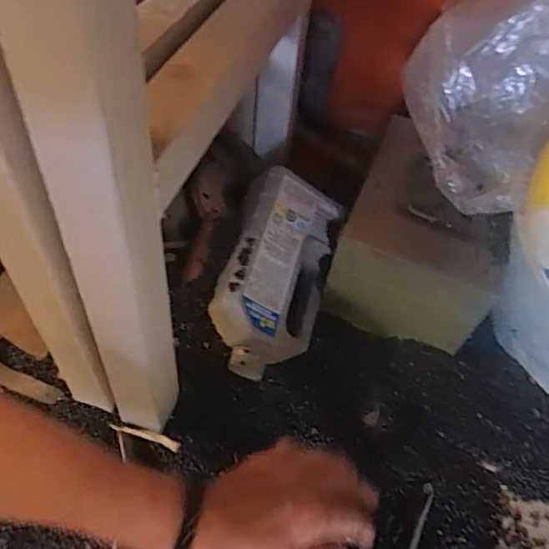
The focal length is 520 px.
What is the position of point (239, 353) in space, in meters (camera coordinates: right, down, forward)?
(-0.033, 0.074, 0.489)

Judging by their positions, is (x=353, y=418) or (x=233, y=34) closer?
(x=233, y=34)

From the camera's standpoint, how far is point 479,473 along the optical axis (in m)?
0.475

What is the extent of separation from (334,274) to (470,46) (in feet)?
0.783

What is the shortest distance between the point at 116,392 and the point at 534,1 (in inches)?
18.57

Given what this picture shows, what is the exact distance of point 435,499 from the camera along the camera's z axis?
1.477 feet

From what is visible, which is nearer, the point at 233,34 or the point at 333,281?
the point at 233,34

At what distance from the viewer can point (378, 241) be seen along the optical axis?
0.495 m

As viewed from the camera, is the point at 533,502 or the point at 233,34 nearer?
the point at 233,34

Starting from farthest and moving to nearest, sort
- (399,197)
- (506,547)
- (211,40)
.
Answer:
(399,197) → (506,547) → (211,40)

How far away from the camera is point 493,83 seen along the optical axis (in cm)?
46.4

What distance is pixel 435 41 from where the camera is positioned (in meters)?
0.472

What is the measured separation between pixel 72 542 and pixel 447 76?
515 mm

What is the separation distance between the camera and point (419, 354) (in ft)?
1.775

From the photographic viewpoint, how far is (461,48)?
45.7cm

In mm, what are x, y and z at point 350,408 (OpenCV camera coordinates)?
(74, 130, 505)

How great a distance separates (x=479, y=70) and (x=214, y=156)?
0.314 meters

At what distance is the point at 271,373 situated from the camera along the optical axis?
508mm

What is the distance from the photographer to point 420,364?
1.755 ft

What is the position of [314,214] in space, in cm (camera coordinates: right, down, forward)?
(4.2, -6.3, 55.2)

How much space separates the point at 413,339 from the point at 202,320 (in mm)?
221

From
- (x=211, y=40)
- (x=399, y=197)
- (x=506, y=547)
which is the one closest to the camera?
(x=211, y=40)

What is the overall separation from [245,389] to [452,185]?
10.47 inches
